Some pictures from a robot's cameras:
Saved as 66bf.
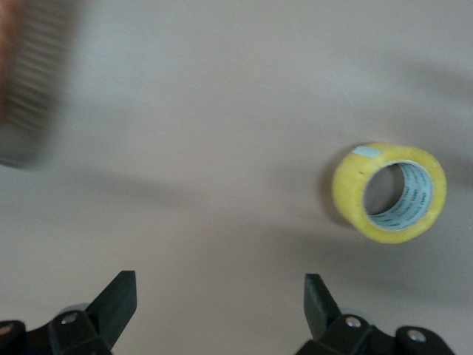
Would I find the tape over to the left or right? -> Right.
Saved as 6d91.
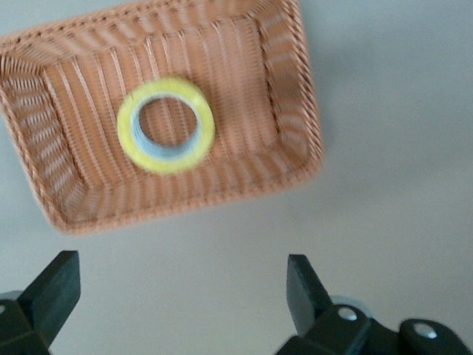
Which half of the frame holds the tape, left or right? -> Left.
